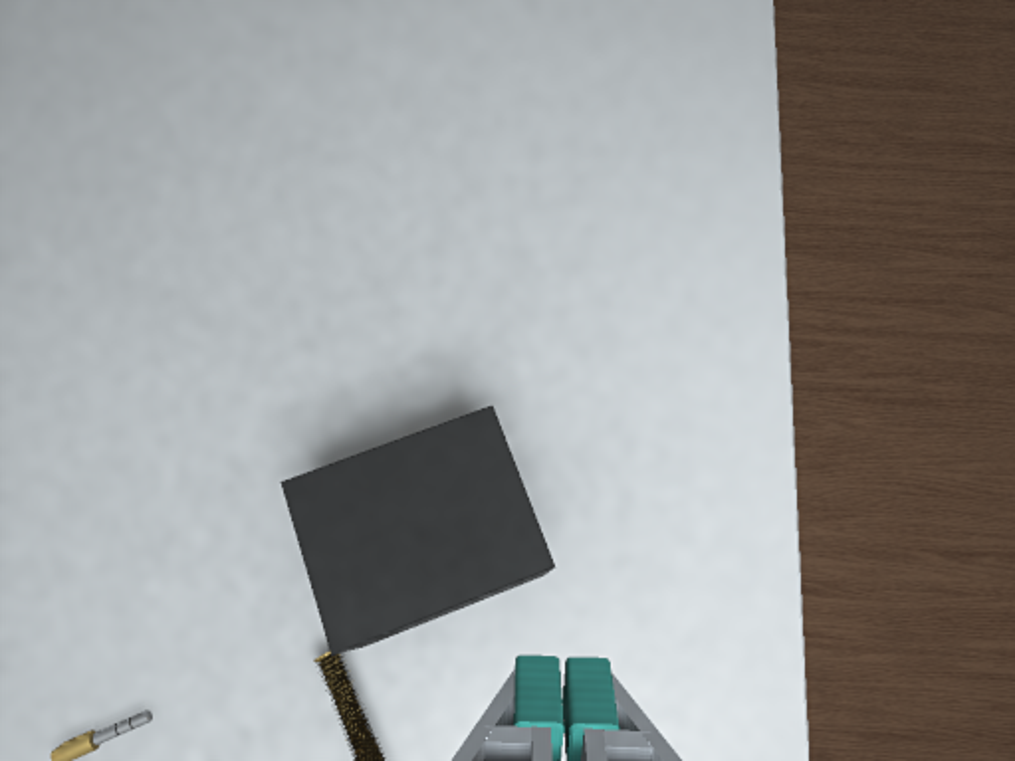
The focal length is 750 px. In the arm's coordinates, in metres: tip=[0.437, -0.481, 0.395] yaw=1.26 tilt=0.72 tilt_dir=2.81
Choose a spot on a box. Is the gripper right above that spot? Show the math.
Box: pixel (415, 530)
Spot straight below the gripper: (515, 632)
Gap right in the picture ≈ -0.049 m
Gap up in the picture ≈ 0.045 m
Picture right, in the arm's axes = (cos(yaw), sin(yaw)) = (cos(1.26), sin(1.26)) = (0.306, 0.952)
Picture up, in the arm's axes = (-sin(yaw), cos(yaw)) = (-0.952, 0.306)
Move = gap right × picture right + gap up × picture up = -0.049 × (0.306, 0.952) + 0.045 × (-0.952, 0.306) = (-0.058, -0.033) m
Target = tip + move = (0.437, -0.481) + (-0.058, -0.033) = (0.379, -0.514) m
Length of the move = √((-0.058)² + (-0.033)²) = 0.067 m
Lined up (within 0.02 m)? 0.067 ≥ 0.02, so no
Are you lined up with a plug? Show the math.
Plug: pixel (96, 738)
Spot straight below the gripper: (515, 632)
Gap right in the picture ≈ -0.218 m
Gap up in the picture ≈ -0.058 m
Picture right, in the arm's axes = (cos(yaw), sin(yaw)) = (cos(1.26), sin(1.26)) = (0.306, 0.952)
Picture up, in the arm's axes = (-sin(yaw), cos(yaw)) = (-0.952, 0.306)
Move = gap right × picture right + gap up × picture up = -0.218 × (0.306, 0.952) + (-0.058) × (-0.952, 0.306) = (-0.011, -0.225) m
Target = tip + move = (0.437, -0.481) + (-0.011, -0.225) = (0.426, -0.706) m
Length of the move = √((-0.011)² + (-0.225)²) = 0.225 m
Lined up (within 0.02 m)? 0.225 ≥ 0.02, so no
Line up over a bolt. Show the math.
Bolt: pixel (349, 708)
Spot straight below the gripper: (515, 632)
Gap right in the picture ≈ -0.085 m
Gap up in the picture ≈ -0.039 m
Picture right, in the arm's axes = (cos(yaw), sin(yaw)) = (cos(1.26), sin(1.26)) = (0.306, 0.952)
Picture up, in the arm's axes = (-sin(yaw), cos(yaw)) = (-0.952, 0.306)
Move = gap right × picture right + gap up × picture up = -0.085 × (0.306, 0.952) + (-0.039) × (-0.952, 0.306) = (0.011, -0.093) m
Target = tip + move = (0.437, -0.481) + (0.011, -0.093) = (0.448, -0.574) m
Length of the move = √(0.011² + (-0.093)²) = 0.094 m
Already lined up (within 0.02 m)? 0.094 ≥ 0.02, so no
